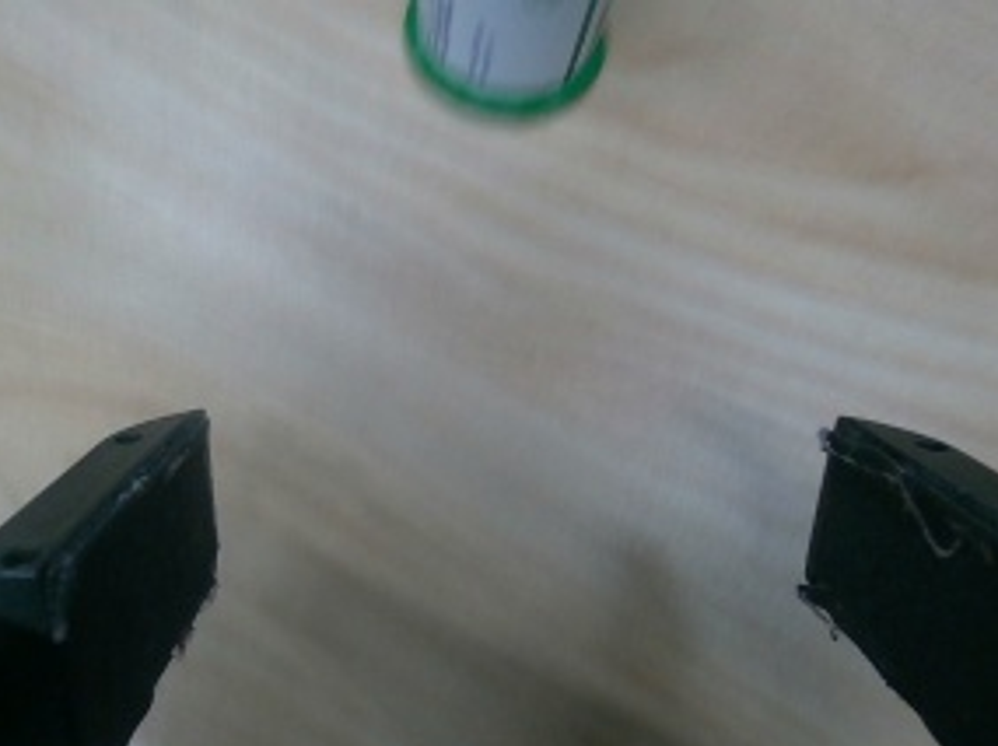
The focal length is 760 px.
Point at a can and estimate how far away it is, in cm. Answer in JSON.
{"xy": [506, 54], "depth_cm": 13.0}
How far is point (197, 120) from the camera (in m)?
0.137
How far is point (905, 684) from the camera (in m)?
0.080
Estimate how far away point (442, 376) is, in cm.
12.6
